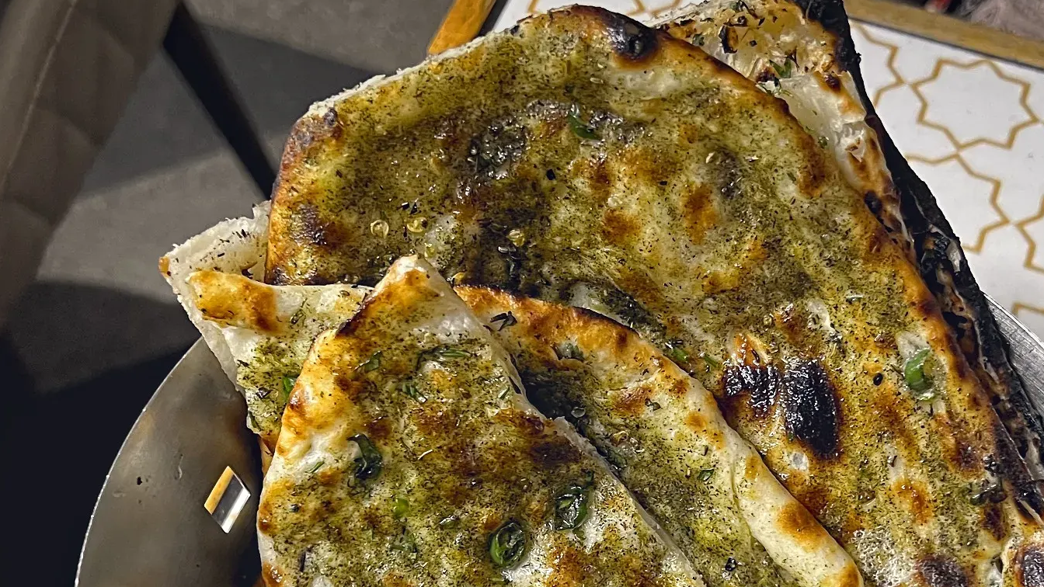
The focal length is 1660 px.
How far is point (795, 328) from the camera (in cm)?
56.4
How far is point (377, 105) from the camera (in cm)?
54.8
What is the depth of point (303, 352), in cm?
53.7
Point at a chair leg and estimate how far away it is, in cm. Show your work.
Pixel: (217, 93)
Opposite edges: (175, 6), (269, 196)
Size in pixels = √((269 - 175)² + (196 - 6)²) = 212 px
Real size ≈ 12.0 cm
Distance = focal length · real size / size in pixels = 1660 · 12.0 / 212 = 94.0 cm
